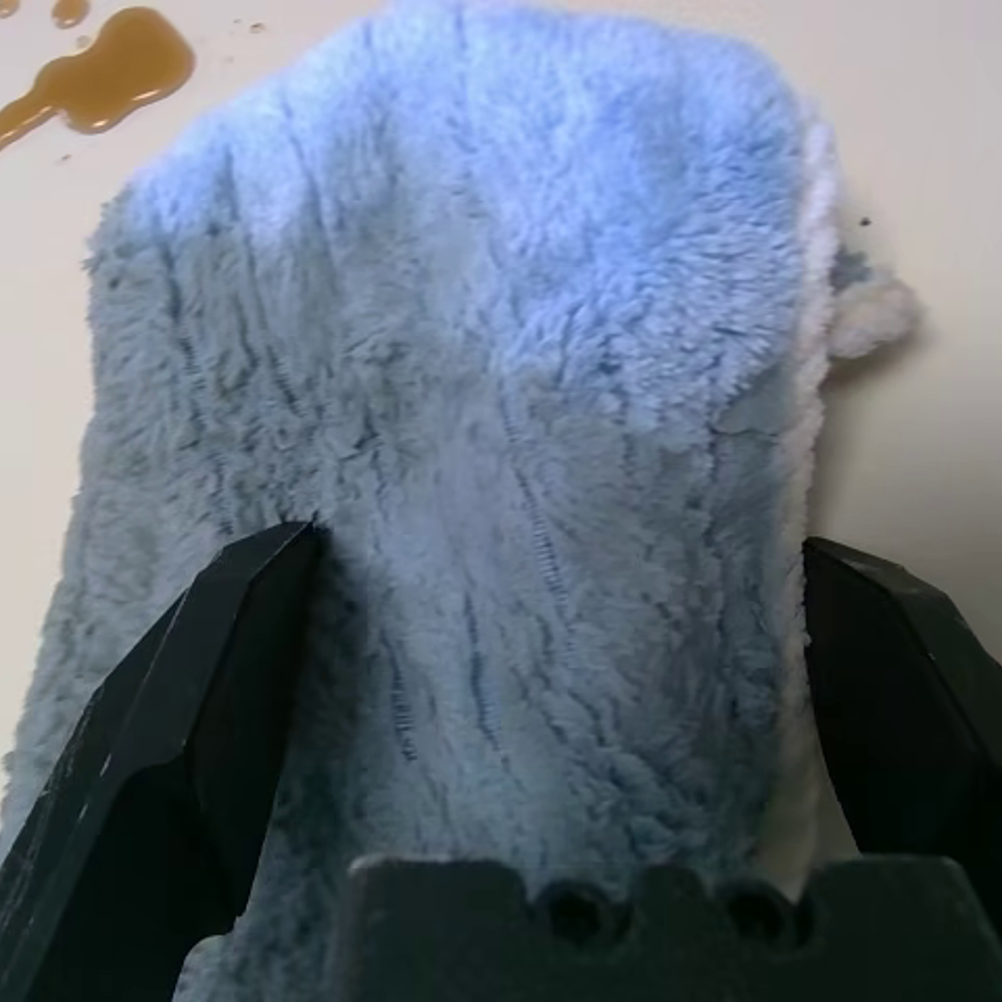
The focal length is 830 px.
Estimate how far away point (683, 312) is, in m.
0.114
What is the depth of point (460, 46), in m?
0.125
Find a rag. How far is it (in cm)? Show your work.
Location: (462, 418)
Edges: (81, 457), (800, 575)
Size in pixels = √((800 - 81)² + (575 - 457)²) = 729 px
True size ≈ 11.2 cm
Distance from the camera = focal length · true size / size in pixels = 830 · 11.2 / 729 = 12.8 cm
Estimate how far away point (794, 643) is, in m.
0.113
